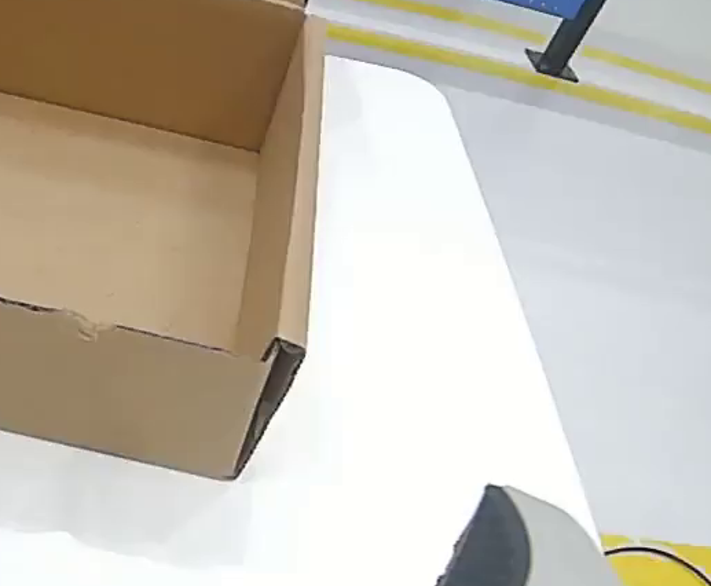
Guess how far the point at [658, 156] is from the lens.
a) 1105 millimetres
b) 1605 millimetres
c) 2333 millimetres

c

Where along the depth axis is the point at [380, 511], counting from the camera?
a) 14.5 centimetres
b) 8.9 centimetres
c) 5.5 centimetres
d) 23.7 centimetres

d

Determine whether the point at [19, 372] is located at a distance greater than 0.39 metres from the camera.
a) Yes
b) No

b

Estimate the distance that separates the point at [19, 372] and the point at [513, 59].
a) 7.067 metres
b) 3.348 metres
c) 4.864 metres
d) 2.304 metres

d

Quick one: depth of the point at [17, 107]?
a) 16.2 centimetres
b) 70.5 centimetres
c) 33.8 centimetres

c

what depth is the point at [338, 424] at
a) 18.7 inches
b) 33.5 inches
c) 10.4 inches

c

